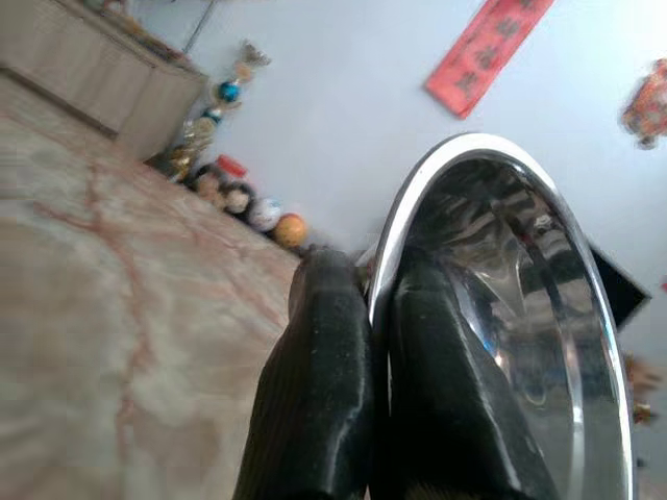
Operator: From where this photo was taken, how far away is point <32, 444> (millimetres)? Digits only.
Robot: 229
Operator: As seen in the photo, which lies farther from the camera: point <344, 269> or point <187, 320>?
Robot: point <187, 320>
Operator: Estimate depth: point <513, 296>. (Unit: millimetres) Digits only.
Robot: 182
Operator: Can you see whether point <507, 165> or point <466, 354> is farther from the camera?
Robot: point <507, 165>
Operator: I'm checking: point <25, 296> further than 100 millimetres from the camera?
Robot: Yes.
